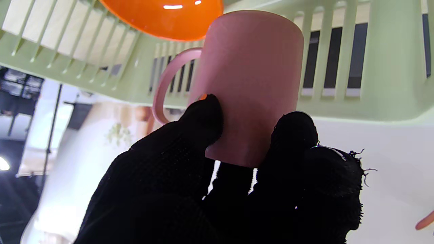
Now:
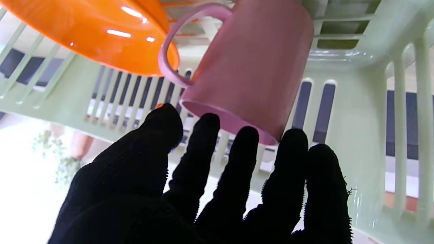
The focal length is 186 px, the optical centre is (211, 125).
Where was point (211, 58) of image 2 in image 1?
moved
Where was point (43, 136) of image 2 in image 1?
[116, 127]
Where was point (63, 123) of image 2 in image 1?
[133, 100]
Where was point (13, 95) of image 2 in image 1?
[98, 79]
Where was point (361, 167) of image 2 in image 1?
[407, 60]
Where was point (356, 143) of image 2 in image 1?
[400, 41]
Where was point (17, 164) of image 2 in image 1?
[100, 152]
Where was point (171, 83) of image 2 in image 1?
hidden
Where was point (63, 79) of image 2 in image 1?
[130, 63]
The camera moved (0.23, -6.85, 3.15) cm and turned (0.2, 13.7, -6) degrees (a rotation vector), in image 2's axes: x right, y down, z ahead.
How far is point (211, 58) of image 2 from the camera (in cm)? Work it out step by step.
In image 1: it moved, so can't triangulate
Depth by eye: about 12.0 cm
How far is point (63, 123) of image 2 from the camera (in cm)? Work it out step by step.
In image 1: (133, 100)
Lens distortion: small
With the camera's turn undone = (133, 100) rotated by (-0.2, -13.7, 6) degrees = (77, 85)
Shift in y = 85 - 123 = -38 px
Pixels from centre = 85 - 125 = -40 px
Depth = (focal length * move down - pixels from centre * move ahead) / shift = (186 * (-6.85) - (-40) * 3.15) / (-38) = (-1274.1 - (-126)) / (-38) = -1148.1 / (-38) = 30.2 cm
